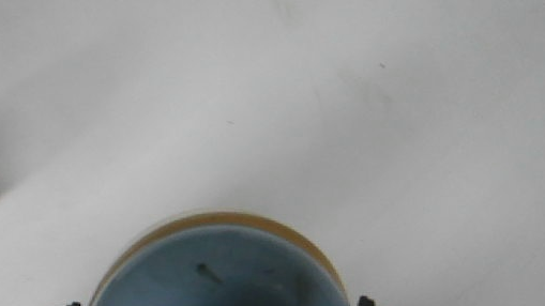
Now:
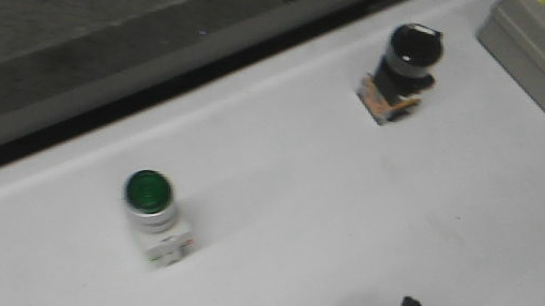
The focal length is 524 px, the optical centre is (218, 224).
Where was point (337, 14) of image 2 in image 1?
out of view
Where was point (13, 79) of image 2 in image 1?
out of view
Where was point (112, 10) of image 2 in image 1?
out of view
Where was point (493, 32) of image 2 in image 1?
out of view
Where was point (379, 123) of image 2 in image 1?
out of view
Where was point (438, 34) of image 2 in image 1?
out of view
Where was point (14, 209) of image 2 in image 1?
out of view
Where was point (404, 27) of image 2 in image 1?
out of view
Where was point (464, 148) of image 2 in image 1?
out of view
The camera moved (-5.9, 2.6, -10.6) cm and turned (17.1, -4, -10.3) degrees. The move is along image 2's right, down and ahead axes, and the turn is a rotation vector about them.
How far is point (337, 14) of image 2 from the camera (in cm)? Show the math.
Same point in image 1: out of view, so can't triangulate
Depth ~ 43.3 cm
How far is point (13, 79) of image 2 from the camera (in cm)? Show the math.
Same point in image 1: out of view, so can't triangulate
Depth ~ 28.9 cm
